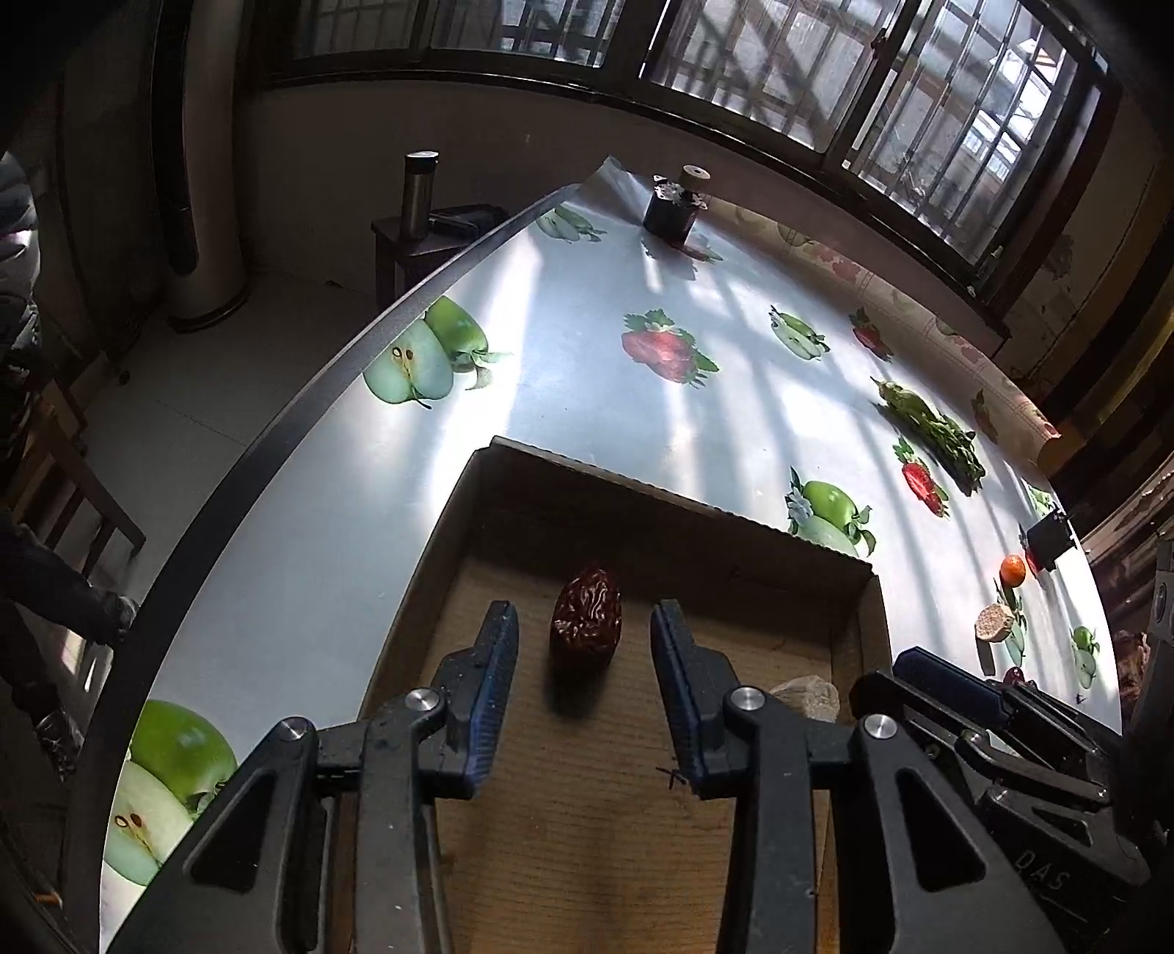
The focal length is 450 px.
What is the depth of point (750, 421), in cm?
28.9
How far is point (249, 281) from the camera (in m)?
1.311
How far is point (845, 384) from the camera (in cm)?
37.3
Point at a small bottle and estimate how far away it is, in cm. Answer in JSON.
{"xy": [674, 203], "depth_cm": 41.5}
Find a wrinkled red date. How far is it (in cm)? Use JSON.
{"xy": [585, 624], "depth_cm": 15.5}
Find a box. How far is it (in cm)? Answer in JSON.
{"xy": [580, 846], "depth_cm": 12.5}
